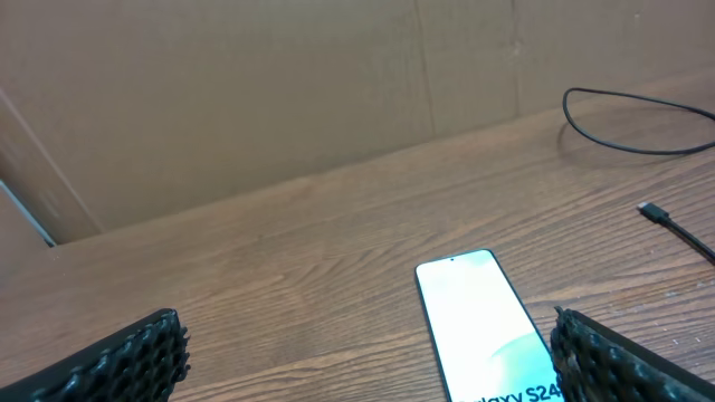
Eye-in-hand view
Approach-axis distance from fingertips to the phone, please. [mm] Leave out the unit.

117

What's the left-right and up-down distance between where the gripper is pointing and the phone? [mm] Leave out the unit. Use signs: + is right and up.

[+95, -135]

